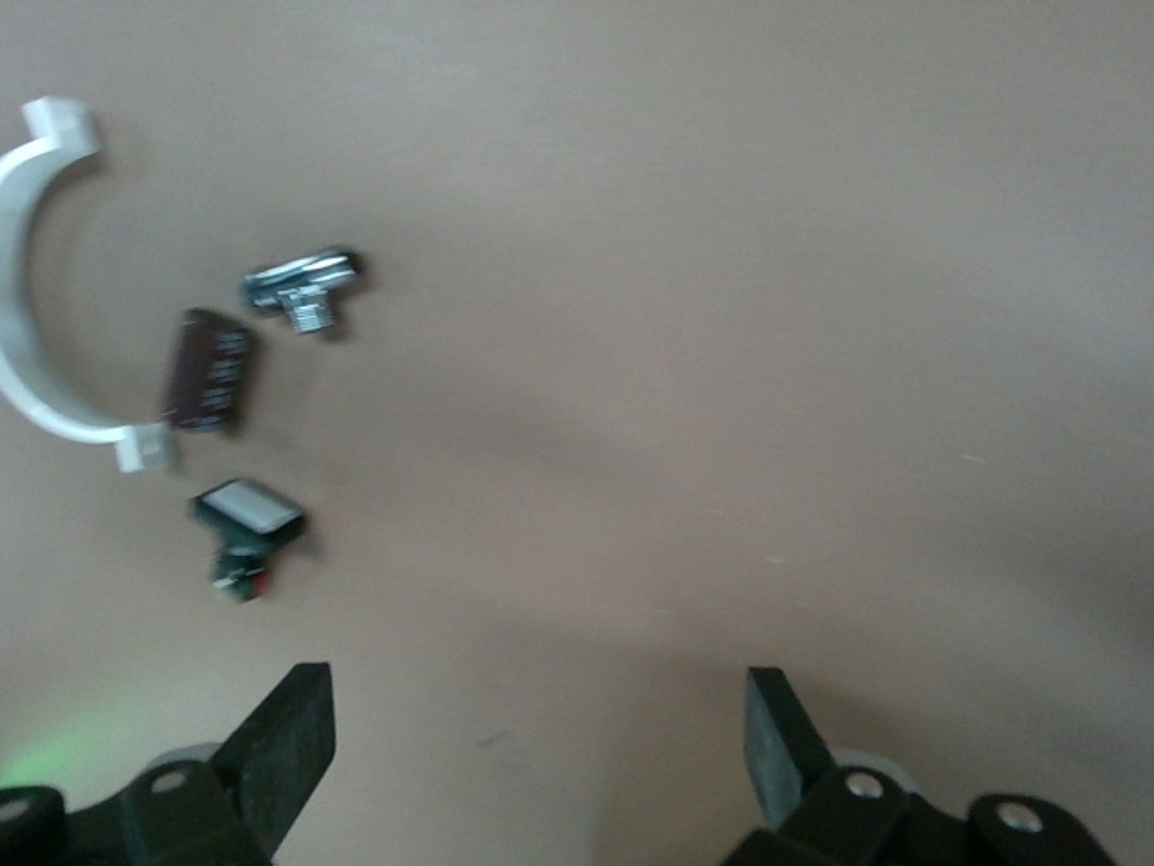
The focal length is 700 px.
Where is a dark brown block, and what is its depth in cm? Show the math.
Location: (213, 370)
Opposite edges: (194, 430), (222, 314)
Size in pixels = sqrt((222 - 194)^2 + (430 - 314)^2) = 119 px
True size: about 6.3 cm
Depth = focal length * true size / size in pixels = 700 * 6.3 / 119 = 37.1 cm
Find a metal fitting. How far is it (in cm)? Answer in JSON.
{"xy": [303, 291], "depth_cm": 34.3}
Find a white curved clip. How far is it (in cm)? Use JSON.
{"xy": [11, 298], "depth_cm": 40.5}
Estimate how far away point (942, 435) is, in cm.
30.0
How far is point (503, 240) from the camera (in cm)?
33.2
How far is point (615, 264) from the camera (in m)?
0.321
